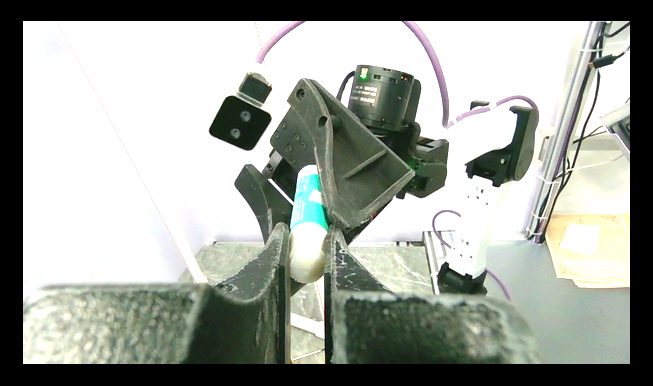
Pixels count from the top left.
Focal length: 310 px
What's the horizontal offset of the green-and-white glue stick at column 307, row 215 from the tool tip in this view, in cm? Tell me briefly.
Should be 0.2 centimetres to the left.
